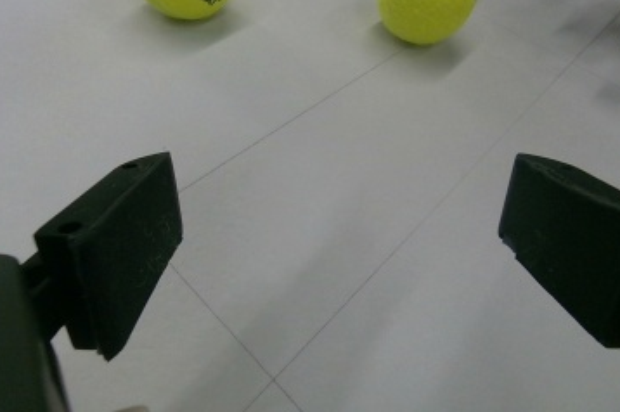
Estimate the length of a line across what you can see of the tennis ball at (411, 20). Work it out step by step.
True size: about 5.2 cm
Edges: (383, 20), (465, 20)
Size in the image = 465 - 383 = 82 px
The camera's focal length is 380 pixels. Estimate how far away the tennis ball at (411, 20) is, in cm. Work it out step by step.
Depth = focal length * true size / size in the image = 380 * 5.2 / 82 = 24.1 cm
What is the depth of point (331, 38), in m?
0.26
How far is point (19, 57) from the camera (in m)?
0.22
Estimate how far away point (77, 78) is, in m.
0.22
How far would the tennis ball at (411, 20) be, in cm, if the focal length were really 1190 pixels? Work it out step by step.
Depth = focal length * true size / size in the image = 1190 * 5.2 / 82 = 75.5 cm
